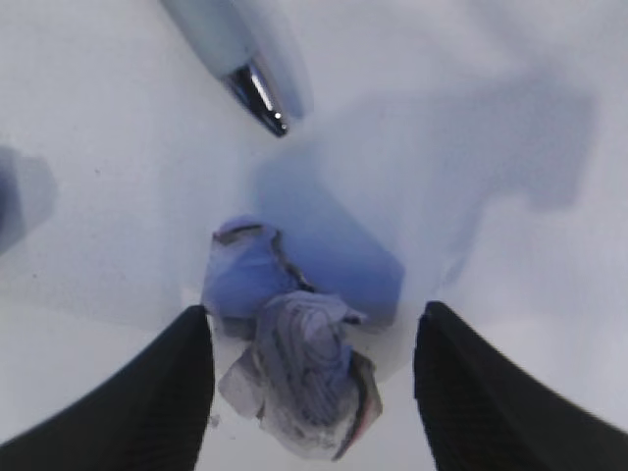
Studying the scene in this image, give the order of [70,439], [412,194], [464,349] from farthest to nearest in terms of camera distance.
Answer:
1. [412,194]
2. [464,349]
3. [70,439]

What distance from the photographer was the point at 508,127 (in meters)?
0.11

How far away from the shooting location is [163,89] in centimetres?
10.1

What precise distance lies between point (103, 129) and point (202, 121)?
0.85 inches

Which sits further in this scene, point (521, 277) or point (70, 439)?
point (521, 277)

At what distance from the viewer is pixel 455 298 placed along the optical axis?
0.419 feet

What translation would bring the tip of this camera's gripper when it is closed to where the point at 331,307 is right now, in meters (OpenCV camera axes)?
(0.005, -0.005, -0.015)

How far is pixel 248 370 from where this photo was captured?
0.13 metres

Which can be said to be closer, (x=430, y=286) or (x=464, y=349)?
(x=464, y=349)

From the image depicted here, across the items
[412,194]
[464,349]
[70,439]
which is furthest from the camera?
[412,194]

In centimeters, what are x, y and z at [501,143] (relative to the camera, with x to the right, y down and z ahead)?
(4.2, -1.6, 10.8)

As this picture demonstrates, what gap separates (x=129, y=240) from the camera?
11.8 cm

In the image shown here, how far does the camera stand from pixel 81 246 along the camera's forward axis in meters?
0.12

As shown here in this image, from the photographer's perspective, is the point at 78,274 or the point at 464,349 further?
the point at 78,274

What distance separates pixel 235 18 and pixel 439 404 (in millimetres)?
83

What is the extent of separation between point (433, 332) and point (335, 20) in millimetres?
66

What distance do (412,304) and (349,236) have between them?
0.03m

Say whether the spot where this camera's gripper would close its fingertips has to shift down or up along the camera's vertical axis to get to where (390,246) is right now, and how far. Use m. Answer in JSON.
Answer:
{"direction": "up", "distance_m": 0.018}

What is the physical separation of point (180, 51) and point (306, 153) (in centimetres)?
3.3

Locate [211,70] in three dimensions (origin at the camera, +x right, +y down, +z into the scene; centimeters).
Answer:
(-2.0, -2.8, 9.2)

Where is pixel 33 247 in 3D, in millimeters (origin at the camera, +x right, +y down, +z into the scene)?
(-69, 8, 118)

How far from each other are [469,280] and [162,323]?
8.2cm

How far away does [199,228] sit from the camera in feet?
0.38

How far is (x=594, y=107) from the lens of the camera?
10.5 cm

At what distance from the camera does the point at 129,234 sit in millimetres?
117

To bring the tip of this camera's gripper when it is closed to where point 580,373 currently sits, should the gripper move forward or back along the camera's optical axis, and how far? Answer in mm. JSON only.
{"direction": "forward", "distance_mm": 19}

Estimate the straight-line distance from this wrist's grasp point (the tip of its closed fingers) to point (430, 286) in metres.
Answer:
0.03
